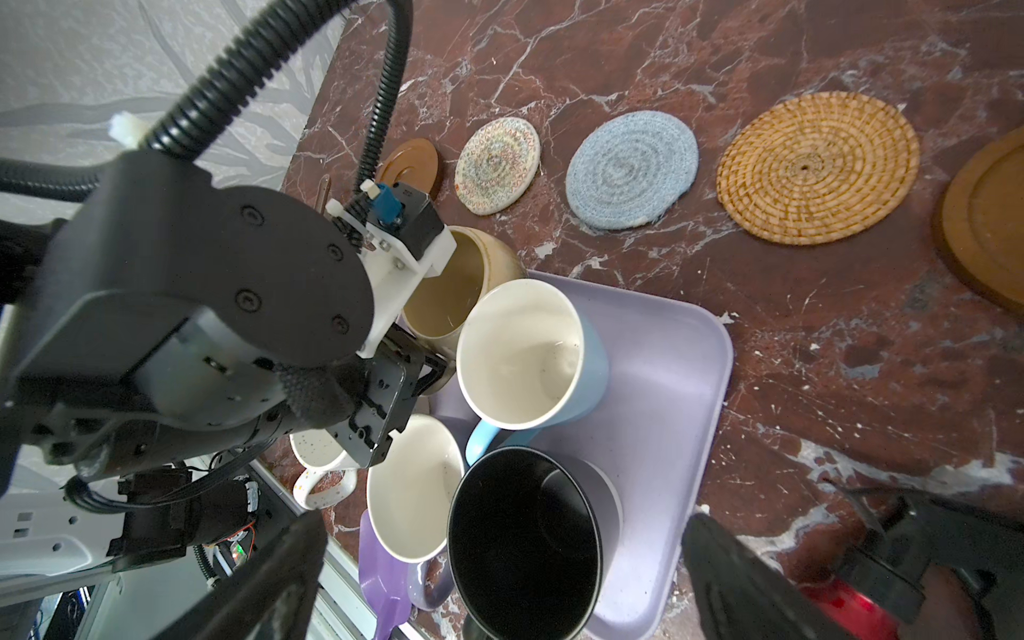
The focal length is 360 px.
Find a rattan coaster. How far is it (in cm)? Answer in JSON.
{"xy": [819, 165], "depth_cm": 24.6}
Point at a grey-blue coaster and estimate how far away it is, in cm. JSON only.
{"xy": [634, 161], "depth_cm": 31.1}
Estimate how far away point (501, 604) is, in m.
0.20
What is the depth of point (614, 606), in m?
0.24
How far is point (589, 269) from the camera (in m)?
0.32
